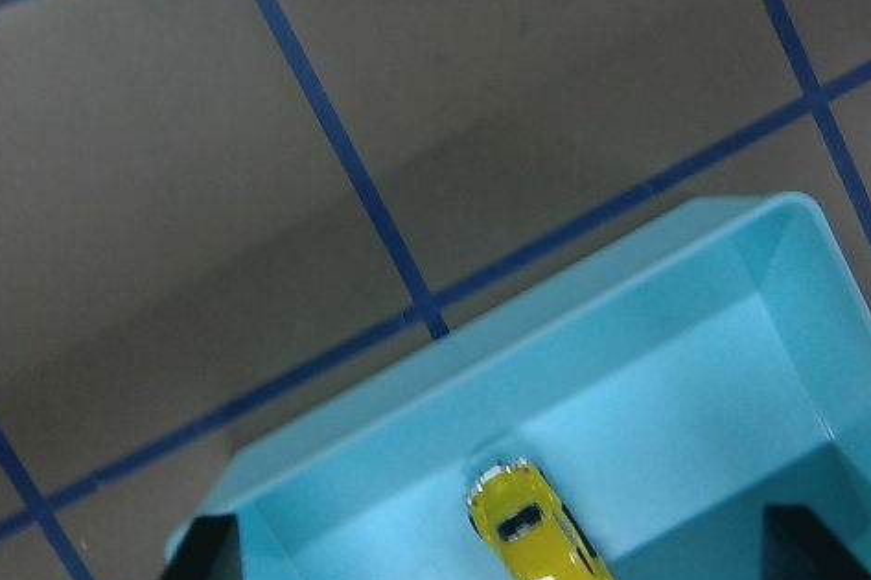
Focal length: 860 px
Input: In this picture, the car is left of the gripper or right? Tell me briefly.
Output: right
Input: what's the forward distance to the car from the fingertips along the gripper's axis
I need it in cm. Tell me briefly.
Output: About 27.6 centimetres, forward only.
